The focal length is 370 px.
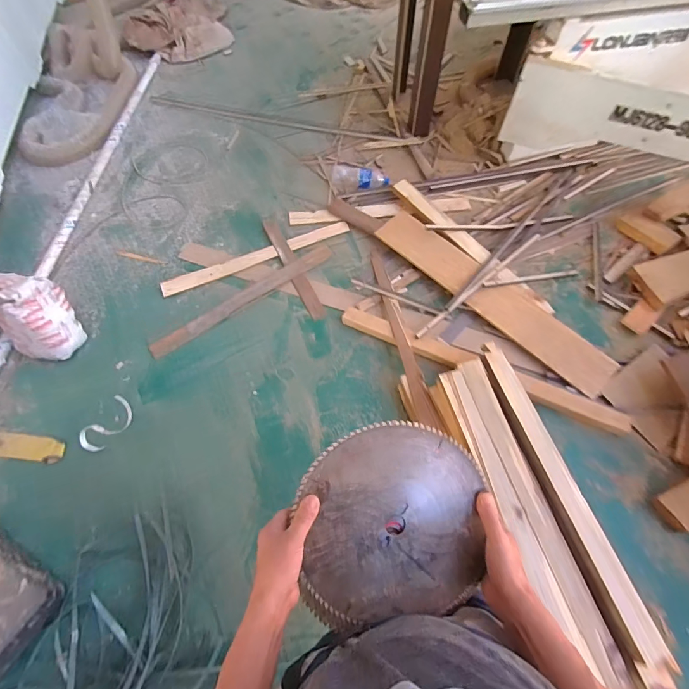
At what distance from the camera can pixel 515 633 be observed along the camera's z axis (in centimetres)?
45.2

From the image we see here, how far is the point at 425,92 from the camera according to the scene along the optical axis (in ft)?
6.654

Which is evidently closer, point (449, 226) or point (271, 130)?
point (449, 226)

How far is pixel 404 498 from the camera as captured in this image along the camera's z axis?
53.6 centimetres

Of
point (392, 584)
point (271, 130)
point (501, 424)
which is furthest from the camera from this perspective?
point (271, 130)

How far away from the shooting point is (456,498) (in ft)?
1.768

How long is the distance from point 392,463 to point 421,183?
72.46 inches

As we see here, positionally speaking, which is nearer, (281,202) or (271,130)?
(281,202)

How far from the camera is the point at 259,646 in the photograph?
1.349 ft

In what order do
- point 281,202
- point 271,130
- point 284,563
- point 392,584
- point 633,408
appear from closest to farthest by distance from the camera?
point 284,563 → point 392,584 → point 633,408 → point 281,202 → point 271,130

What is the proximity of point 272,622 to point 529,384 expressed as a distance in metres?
1.385

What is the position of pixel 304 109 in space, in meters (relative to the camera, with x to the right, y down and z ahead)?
(-0.255, -1.492, 2.362)

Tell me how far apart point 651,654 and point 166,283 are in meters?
2.143

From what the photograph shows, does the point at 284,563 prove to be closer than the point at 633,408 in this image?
Yes

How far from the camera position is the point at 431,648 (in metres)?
0.346

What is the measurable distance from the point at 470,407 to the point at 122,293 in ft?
5.218

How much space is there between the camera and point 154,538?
1239 mm

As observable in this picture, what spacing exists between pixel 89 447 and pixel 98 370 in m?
0.310

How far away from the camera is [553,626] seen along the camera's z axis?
431mm

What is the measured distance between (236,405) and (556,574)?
1205 millimetres

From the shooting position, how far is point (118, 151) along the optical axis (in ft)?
7.127

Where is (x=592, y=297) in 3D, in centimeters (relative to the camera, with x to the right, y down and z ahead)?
(113.9, -21.7, 171.1)

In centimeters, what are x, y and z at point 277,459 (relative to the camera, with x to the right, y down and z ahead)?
(-25.3, 43.5, 141.0)
